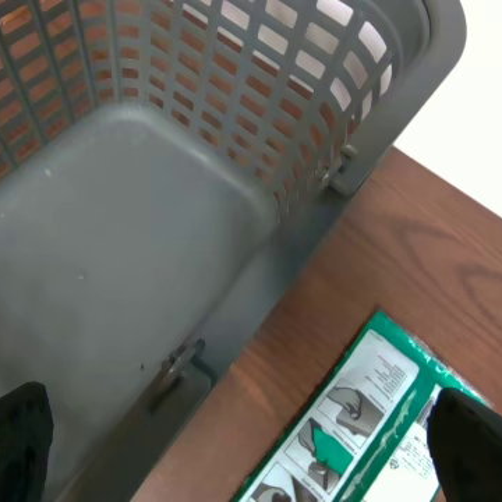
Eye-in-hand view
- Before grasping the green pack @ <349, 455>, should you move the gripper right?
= Yes.
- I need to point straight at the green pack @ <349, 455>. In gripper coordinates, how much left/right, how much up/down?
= Right: 3.6 inches, then down: 10.2 inches.
